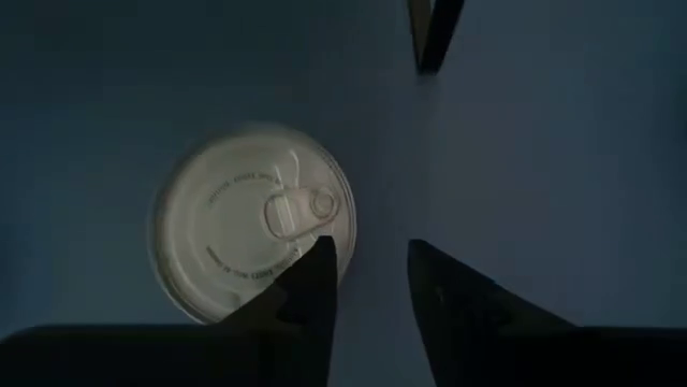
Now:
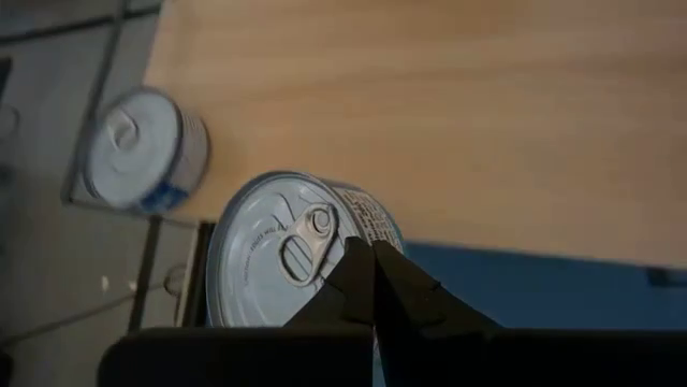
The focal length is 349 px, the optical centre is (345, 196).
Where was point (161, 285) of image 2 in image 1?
out of view
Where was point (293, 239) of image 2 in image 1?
moved
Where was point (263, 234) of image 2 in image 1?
moved
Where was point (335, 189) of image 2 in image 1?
moved
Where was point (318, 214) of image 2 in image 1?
moved
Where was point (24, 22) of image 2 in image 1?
out of view
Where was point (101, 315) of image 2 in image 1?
out of view
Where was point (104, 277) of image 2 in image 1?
out of view
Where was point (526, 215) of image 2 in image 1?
out of view
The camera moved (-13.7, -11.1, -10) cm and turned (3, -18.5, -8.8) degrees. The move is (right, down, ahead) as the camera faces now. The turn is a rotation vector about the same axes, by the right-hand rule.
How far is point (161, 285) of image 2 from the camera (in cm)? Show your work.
Match in image 1: out of view, so can't triangulate
Estimated depth ~ 143.4 cm
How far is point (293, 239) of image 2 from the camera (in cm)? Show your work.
Match in image 1: it moved, so can't triangulate
Estimated depth ~ 12.9 cm
